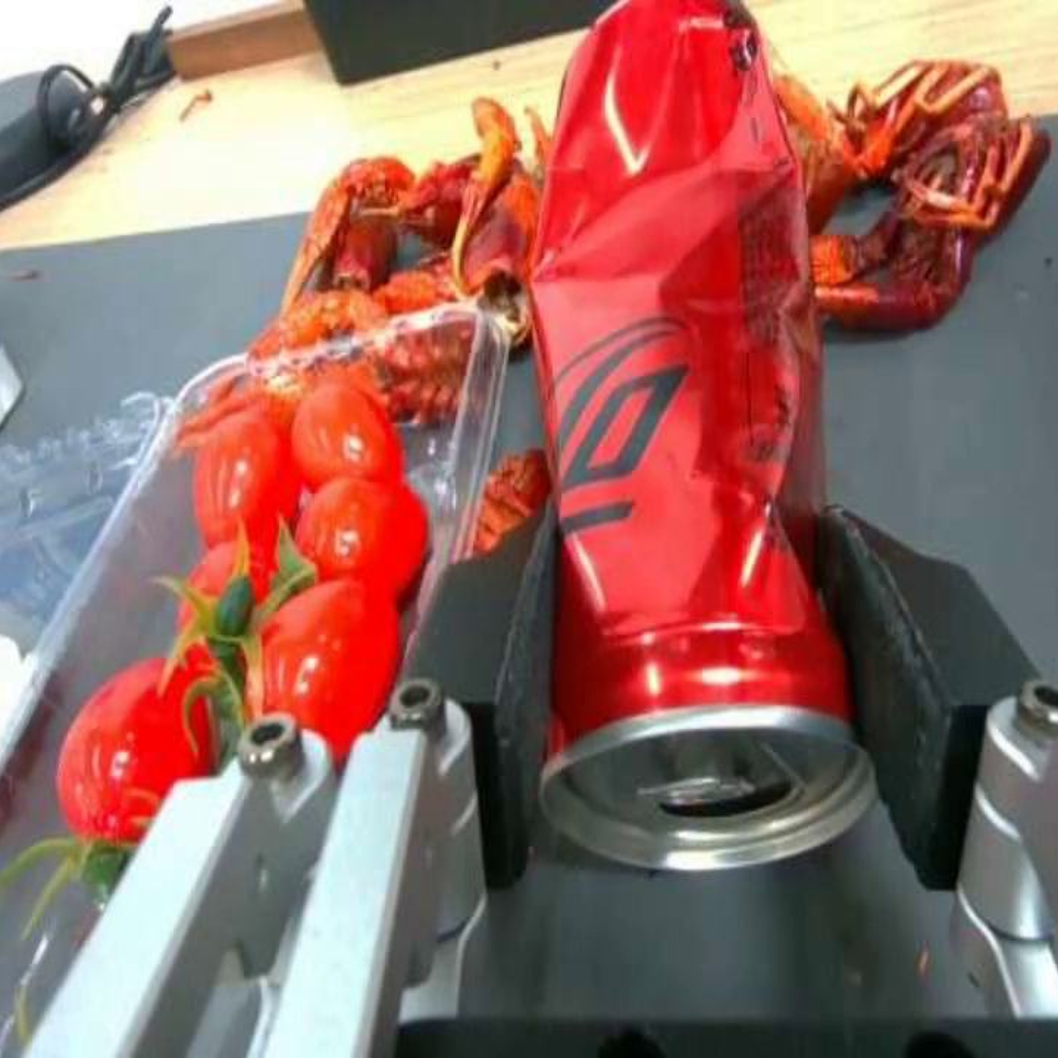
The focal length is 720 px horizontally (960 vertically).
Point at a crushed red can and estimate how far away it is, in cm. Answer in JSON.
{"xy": [703, 751], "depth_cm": 11.4}
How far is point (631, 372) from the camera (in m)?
0.121
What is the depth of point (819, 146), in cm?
22.6
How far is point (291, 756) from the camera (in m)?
0.082
